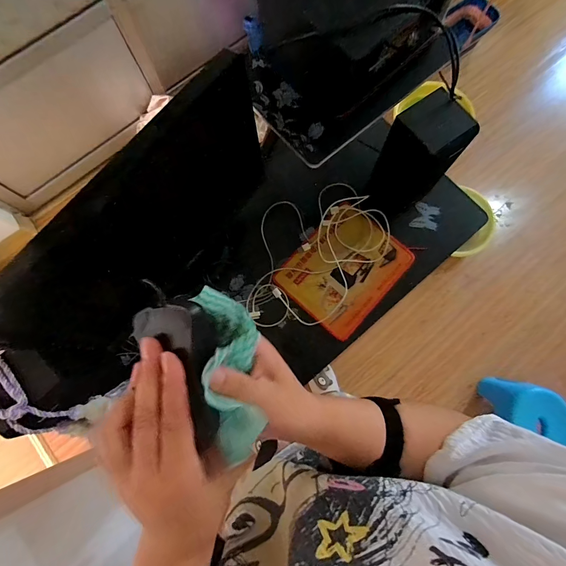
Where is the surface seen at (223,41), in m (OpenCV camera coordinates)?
(-0.280, -1.133, 1.510)

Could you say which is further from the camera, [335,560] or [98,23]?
[98,23]

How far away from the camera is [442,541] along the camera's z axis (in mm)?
201

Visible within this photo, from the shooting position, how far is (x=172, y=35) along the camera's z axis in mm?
1384

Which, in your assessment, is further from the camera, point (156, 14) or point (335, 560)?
point (156, 14)

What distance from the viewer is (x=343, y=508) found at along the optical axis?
0.258 metres

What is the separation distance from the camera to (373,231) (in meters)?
0.726

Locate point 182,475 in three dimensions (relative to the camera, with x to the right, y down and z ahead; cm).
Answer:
(-6.8, 13.0, 21.8)

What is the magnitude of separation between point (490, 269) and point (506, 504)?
166.3cm

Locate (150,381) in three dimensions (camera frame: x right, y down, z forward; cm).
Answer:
(-9.4, 7.0, 22.8)

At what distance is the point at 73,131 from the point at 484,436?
183.5cm

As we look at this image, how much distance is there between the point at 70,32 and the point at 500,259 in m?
2.059

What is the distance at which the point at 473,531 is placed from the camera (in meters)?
0.211

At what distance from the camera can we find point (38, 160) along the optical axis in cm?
146.7

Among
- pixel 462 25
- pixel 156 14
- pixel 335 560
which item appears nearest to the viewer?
pixel 335 560

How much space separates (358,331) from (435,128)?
0.423 metres

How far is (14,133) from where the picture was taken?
1.326 metres

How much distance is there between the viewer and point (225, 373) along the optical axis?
0.776ft

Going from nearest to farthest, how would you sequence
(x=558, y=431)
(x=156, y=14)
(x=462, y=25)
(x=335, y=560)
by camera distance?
(x=335, y=560)
(x=558, y=431)
(x=156, y=14)
(x=462, y=25)

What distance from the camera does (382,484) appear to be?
27.1cm

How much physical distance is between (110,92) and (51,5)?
1.134ft

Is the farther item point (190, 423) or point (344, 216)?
point (344, 216)

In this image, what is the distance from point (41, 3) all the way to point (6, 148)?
0.578m
